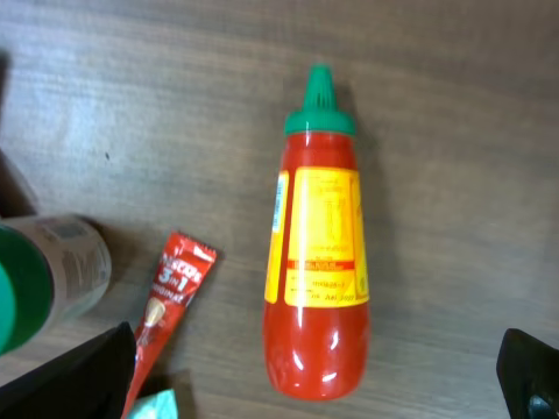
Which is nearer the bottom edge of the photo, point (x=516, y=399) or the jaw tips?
point (x=516, y=399)
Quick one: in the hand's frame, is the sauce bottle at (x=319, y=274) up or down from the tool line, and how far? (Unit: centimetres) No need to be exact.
4 cm down
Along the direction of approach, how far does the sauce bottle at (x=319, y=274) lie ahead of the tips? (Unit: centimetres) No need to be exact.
9 cm
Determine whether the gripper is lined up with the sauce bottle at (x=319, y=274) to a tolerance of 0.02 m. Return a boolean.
false
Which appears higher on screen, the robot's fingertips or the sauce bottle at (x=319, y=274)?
the sauce bottle at (x=319, y=274)
